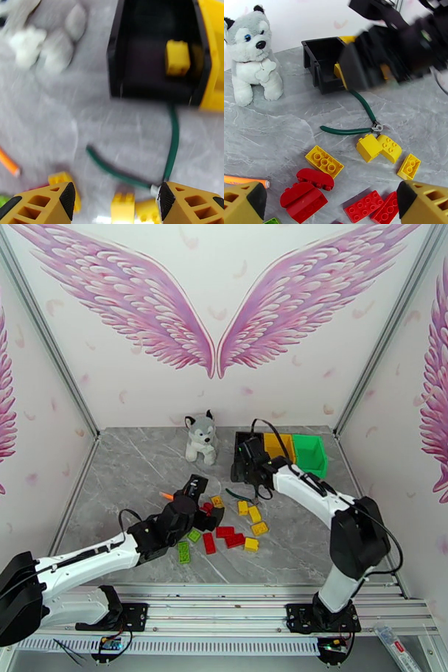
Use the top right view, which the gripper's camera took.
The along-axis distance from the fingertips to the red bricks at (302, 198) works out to 7 cm.
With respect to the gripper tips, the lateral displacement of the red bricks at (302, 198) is 5 cm left.
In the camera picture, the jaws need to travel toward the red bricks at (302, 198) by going down.
